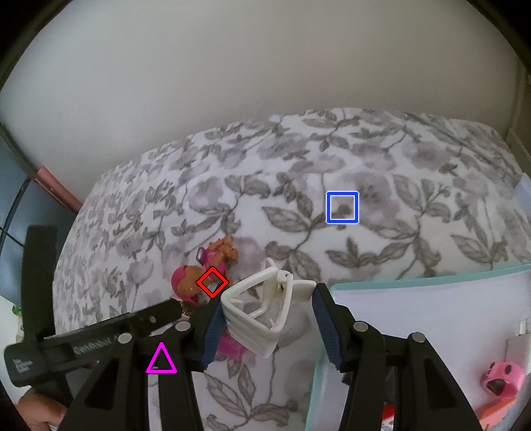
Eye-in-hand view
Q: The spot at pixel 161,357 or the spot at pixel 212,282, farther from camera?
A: spot at pixel 212,282
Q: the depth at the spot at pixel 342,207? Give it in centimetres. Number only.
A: 20.6
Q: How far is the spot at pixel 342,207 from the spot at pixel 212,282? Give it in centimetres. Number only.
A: 15.7
